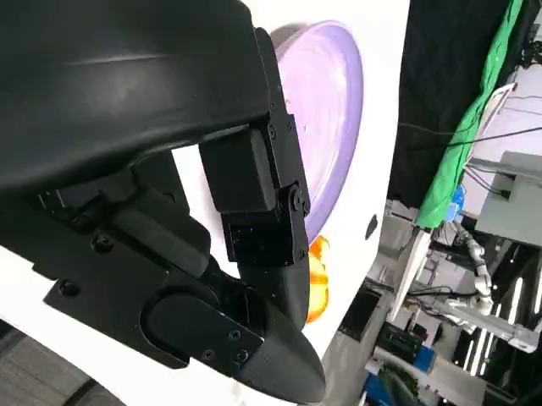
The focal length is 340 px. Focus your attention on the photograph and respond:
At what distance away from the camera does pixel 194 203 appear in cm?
22.3

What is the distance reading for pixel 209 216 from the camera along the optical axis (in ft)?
0.793
